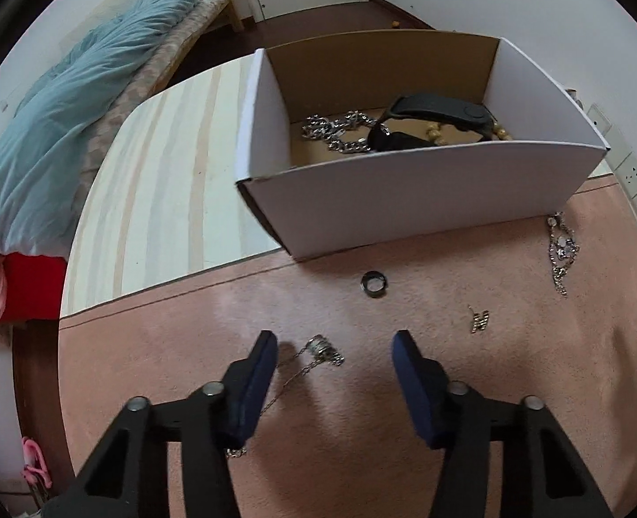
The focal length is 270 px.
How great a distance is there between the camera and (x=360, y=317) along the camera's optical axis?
0.133m

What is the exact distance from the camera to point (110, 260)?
7.21 inches

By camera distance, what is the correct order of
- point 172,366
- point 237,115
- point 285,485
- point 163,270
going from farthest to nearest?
1. point 237,115
2. point 163,270
3. point 172,366
4. point 285,485

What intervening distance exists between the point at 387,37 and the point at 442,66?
50 millimetres

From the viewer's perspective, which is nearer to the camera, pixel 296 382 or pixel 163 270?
pixel 296 382

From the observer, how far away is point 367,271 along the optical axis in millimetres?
141

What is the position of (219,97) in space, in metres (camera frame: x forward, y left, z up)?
(0.241, 0.109, 0.174)

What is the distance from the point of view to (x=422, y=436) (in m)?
0.066

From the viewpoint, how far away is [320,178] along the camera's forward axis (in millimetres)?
88

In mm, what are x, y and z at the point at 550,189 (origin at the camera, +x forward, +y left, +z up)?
(103, -125, 39)

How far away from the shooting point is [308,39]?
13.0 cm

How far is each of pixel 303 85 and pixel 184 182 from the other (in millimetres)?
120

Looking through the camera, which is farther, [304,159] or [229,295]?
[304,159]

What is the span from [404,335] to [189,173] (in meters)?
0.199

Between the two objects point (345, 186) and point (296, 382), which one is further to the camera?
point (296, 382)

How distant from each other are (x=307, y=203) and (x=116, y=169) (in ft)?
0.921

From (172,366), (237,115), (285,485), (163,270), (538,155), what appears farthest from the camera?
(237,115)

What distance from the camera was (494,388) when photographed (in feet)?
0.343

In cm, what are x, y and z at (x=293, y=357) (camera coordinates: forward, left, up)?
(13.1, 1.3, -5.0)

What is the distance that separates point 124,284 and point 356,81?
8.99 inches

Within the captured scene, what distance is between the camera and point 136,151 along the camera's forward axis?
23.9 cm

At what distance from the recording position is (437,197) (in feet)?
0.347

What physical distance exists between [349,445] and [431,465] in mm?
44
